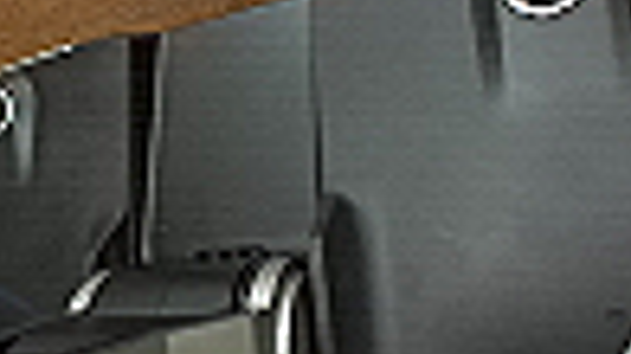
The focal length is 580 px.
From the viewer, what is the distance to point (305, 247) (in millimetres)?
476

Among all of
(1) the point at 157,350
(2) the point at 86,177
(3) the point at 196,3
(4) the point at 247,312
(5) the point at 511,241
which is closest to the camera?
(1) the point at 157,350

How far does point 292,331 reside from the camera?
36.1 centimetres

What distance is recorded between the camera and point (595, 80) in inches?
15.83

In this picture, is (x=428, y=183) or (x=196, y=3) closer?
(x=428, y=183)

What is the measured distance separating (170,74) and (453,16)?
269mm

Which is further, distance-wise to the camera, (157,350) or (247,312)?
(247,312)

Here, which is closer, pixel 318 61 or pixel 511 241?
pixel 511 241

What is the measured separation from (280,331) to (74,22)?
2.470 feet

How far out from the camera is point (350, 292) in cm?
42.1

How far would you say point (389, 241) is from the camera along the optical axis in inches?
16.65

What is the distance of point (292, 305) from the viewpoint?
1.195 feet

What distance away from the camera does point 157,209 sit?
53.2 cm

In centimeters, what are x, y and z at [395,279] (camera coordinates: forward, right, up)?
(41.7, 5.5, -7.2)

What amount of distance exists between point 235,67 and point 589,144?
0.292 metres

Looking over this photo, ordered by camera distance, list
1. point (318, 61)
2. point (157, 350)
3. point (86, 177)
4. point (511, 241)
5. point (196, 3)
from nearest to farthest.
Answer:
point (157, 350) < point (511, 241) < point (318, 61) < point (86, 177) < point (196, 3)

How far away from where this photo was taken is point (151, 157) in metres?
0.541

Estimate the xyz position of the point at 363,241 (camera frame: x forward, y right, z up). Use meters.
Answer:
(0.427, 0.034, -0.047)

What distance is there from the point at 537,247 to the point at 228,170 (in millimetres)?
254

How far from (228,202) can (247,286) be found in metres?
0.154

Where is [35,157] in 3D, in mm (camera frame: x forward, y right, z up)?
(566, -285, 20)

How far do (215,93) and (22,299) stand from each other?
0.279 meters

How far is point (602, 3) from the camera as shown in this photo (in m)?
0.404
